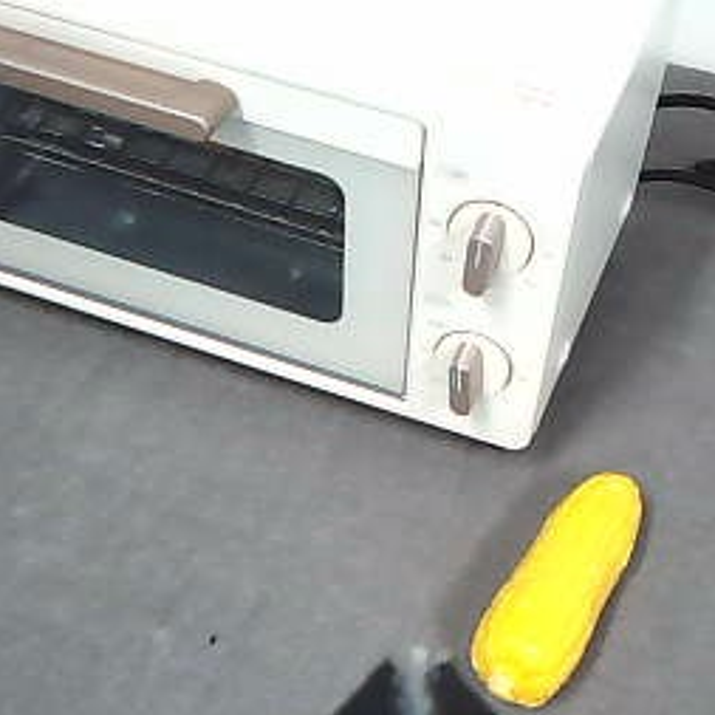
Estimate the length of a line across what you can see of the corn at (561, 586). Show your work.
Real size ≈ 3.9 cm
Edge pixels: (521, 566), (602, 606)
Apparent size = √((602 - 521)² + (606 - 566)²) = 90 px
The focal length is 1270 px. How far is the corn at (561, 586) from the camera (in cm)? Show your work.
Distance = focal length × real size / apparent size = 1270 × 3.9 / 90 = 55.0 cm
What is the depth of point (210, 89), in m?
0.51
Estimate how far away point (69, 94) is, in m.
0.51
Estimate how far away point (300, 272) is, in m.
0.58
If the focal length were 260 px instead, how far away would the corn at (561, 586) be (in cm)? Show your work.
Distance = focal length × real size / apparent size = 260 × 3.9 / 90 = 11.3 cm
